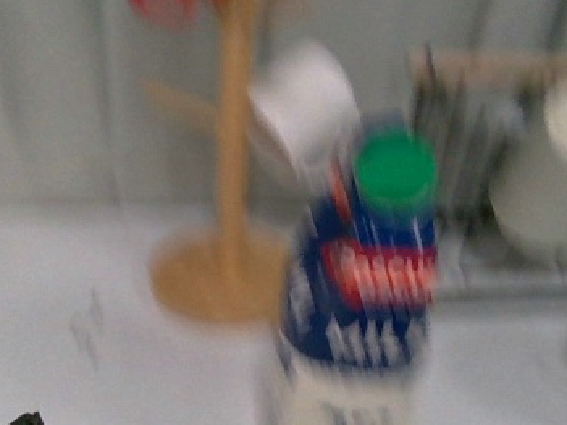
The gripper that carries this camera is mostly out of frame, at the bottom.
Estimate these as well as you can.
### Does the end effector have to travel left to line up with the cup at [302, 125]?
No

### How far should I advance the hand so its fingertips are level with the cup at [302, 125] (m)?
0.359

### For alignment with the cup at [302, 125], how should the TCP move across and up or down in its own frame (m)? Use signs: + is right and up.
0.034, -0.057

